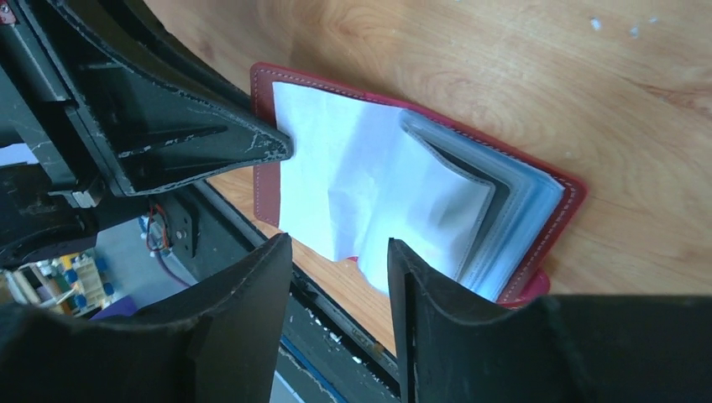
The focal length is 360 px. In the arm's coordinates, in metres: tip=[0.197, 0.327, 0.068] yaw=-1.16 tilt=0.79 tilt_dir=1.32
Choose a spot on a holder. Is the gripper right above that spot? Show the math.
Holder: pixel (403, 176)
Where the gripper would land: (390, 210)
Offset right in the image ~ 0.005 m
Offset up in the image ~ 0.019 m
Image right, in the arm's axes = (cos(yaw), sin(yaw)) = (cos(-1.16), sin(-1.16)) = (0.399, -0.917)
Image up, in the arm's axes = (-sin(yaw), cos(yaw)) = (0.917, 0.399)
Move = offset right * image right + offset up * image up = 0.005 * (0.399, -0.917) + 0.019 * (0.917, 0.399) = (0.019, 0.003) m
Goal = tip + move = (0.197, 0.327) + (0.019, 0.003) = (0.216, 0.330) m
Distance to move = sqrt(0.019**2 + 0.003**2) = 0.019 m
Lined up (within 0.02 m)? 0.019 < 0.02, so yes
